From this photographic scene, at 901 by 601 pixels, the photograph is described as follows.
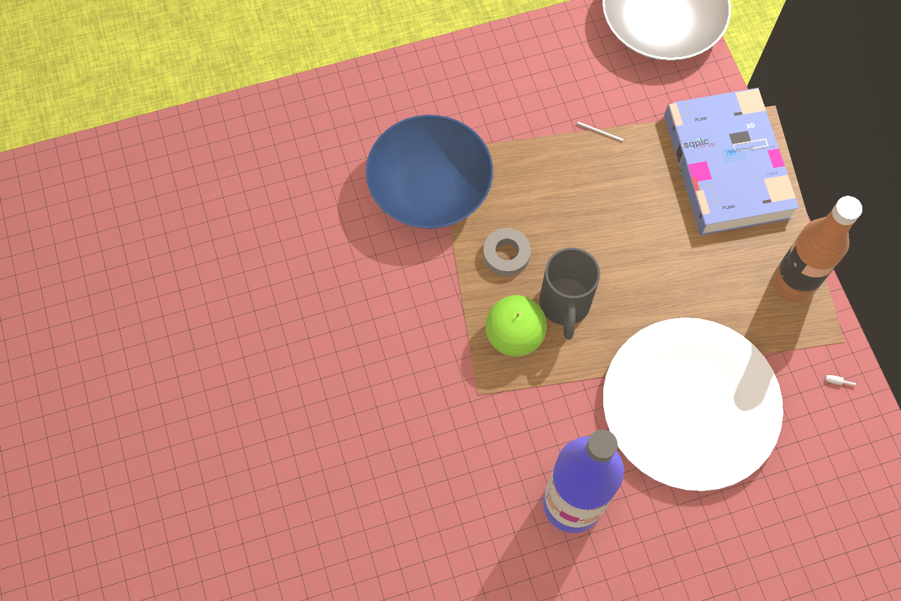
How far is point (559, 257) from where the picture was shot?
1.493 m

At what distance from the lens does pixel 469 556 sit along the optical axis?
4.710 ft

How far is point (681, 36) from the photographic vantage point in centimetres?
171.0

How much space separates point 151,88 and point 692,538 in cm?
150.5

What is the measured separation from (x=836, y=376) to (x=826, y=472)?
0.420 feet

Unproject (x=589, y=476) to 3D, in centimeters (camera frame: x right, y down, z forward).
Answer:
(14.9, 18.9, 124.0)

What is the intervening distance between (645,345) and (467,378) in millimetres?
239

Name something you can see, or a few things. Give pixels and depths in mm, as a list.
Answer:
- bowl (429, 171): 1625 mm

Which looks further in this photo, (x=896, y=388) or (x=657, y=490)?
(x=896, y=388)

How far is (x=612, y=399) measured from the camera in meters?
1.493

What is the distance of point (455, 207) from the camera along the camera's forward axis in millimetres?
1602

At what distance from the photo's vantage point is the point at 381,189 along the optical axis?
1.592m

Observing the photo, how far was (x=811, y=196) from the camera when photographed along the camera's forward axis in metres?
2.078

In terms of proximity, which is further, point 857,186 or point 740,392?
point 857,186

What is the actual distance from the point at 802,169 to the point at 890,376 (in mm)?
401

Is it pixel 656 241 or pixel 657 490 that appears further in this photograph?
pixel 656 241

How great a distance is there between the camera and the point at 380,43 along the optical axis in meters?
2.424

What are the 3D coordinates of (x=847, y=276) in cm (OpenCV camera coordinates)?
(69.9, -4.1, 203.1)
